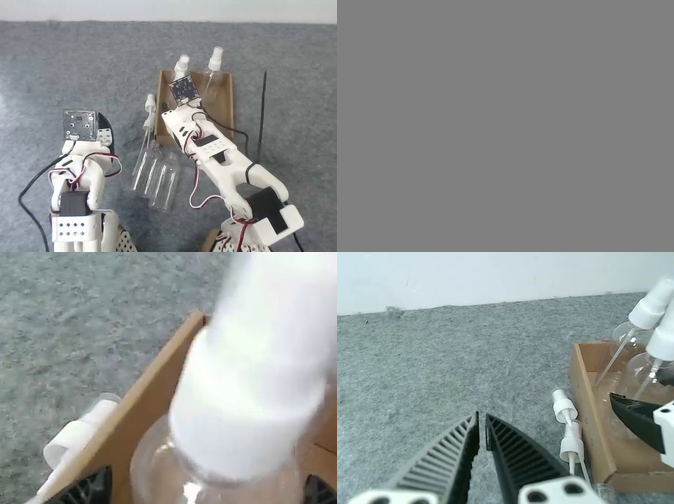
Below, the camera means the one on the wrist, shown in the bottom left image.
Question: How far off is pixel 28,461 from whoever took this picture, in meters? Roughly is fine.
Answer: Its depth is about 0.19 m.

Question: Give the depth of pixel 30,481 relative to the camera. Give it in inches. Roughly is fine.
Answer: Close to 7 in.

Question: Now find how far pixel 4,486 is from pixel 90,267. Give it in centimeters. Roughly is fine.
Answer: That's roughly 16 cm.

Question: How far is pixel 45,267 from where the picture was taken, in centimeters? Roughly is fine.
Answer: That's 27 cm.

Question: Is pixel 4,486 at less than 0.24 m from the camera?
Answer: yep

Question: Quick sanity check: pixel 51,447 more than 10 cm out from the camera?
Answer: yep

